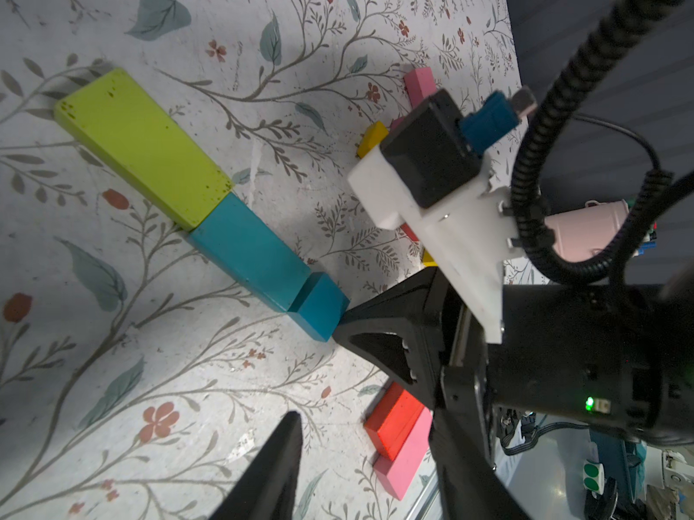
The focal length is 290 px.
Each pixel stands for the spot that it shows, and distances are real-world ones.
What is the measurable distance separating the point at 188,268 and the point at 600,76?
0.168 metres

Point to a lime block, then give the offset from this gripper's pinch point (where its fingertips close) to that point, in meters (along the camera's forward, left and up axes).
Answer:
(139, 144), offset (0.032, 0.092, 0.095)

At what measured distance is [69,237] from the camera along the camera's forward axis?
0.400 ft

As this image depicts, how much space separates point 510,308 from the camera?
5.26 inches

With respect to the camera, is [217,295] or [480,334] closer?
[480,334]

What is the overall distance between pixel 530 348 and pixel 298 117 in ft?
0.594

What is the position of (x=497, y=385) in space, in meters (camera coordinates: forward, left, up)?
(0.125, -0.067, -0.052)

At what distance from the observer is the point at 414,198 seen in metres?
0.114

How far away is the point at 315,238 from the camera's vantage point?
195mm

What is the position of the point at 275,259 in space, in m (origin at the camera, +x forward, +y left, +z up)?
(0.161, 0.038, 0.000)

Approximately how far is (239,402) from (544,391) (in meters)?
0.145

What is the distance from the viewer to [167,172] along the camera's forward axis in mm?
133

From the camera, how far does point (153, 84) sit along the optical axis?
144 millimetres

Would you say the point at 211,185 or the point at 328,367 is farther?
the point at 328,367

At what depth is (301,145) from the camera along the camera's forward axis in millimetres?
193

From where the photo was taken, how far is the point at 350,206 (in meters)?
0.217

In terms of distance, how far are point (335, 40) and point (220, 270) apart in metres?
0.179

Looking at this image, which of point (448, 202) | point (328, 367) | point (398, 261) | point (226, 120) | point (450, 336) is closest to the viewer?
point (448, 202)
